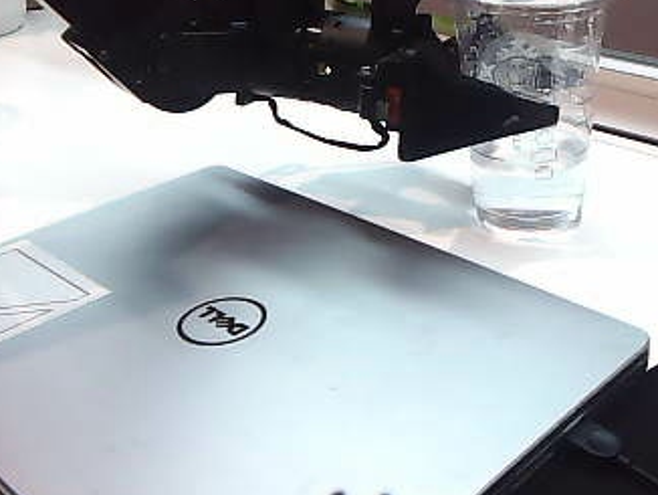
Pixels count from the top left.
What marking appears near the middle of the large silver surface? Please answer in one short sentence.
A dark circle enclosing the word "DELL" appears on the surface.

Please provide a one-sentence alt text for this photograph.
A closed silver Dell laptop lies on a white surface near a clear cup of water, with a black gripper overhead.

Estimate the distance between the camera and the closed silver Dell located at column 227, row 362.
0.408 meters

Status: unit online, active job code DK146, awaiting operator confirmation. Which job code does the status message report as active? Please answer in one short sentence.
The active job code is DK146.

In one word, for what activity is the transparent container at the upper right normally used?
Drinking

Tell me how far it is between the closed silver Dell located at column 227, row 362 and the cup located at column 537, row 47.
0.222 meters

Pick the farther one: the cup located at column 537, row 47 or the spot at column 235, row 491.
the cup located at column 537, row 47

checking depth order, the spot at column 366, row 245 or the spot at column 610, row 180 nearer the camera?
the spot at column 366, row 245

